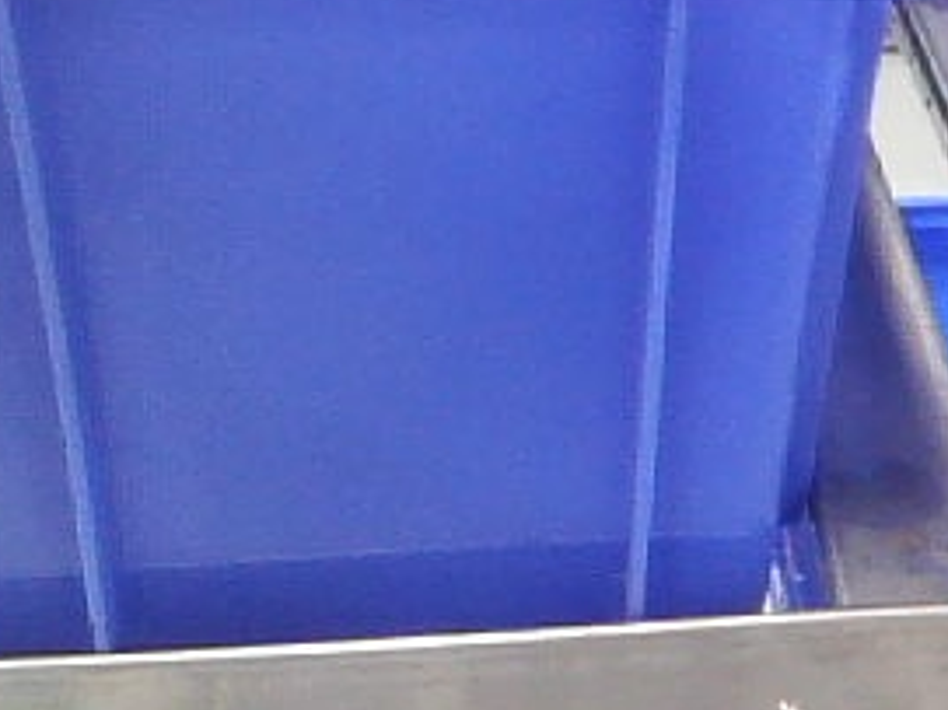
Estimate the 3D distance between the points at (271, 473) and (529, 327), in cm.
5.7
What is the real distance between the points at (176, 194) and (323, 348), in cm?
3.9
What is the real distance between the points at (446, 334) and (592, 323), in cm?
2.6
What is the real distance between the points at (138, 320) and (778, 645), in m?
0.133
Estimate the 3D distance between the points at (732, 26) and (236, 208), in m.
0.088
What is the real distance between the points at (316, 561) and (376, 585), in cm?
1.3
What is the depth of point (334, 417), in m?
0.313
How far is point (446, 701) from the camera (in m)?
0.331
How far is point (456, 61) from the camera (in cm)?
27.5
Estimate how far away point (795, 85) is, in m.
0.282
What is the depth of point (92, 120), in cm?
27.5
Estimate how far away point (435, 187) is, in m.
0.289
